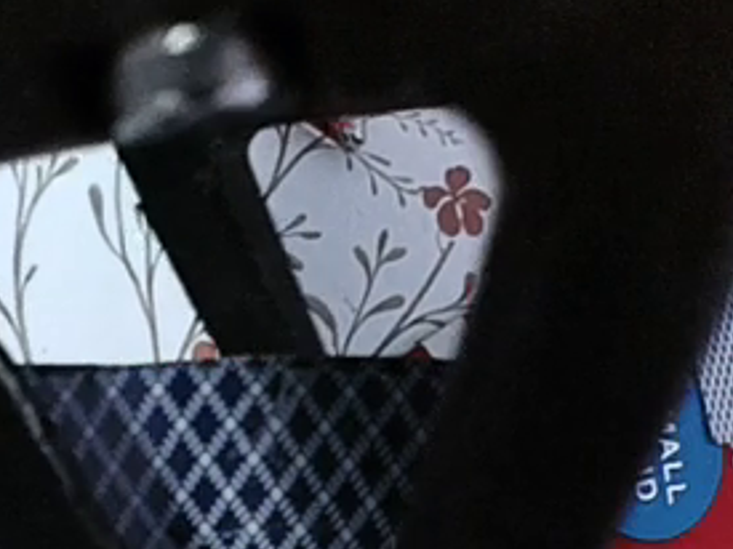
Range to the point at (x=446, y=193)?
Maybe 235 mm.
Please report how much more distance separates the camera from the point at (x=334, y=182) than from the point at (x=614, y=390).
Approximately 190 mm.
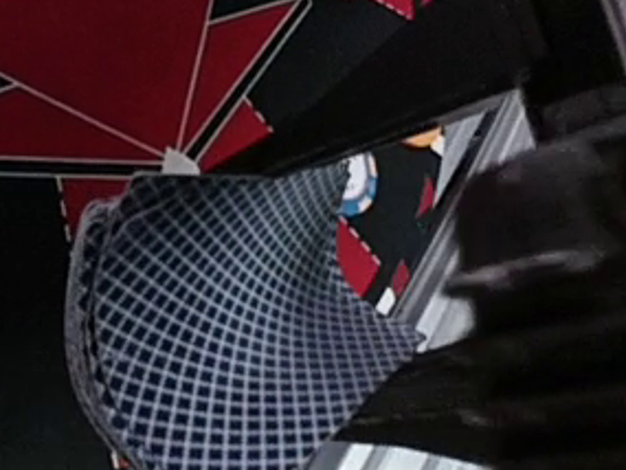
Range to the point at (x=194, y=56)?
Maybe 262 mm.
Please report how much more distance separates the camera from the point at (x=66, y=168) than from the point at (x=291, y=260).
Approximately 51 mm.
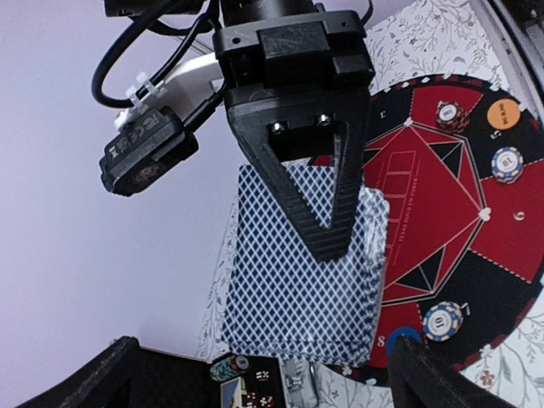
Range to the point at (x=158, y=290)?
Maybe 662 mm.
Please report how much more distance separates the camera from the point at (x=479, y=218) than from the point at (x=118, y=158).
Approximately 162 mm.
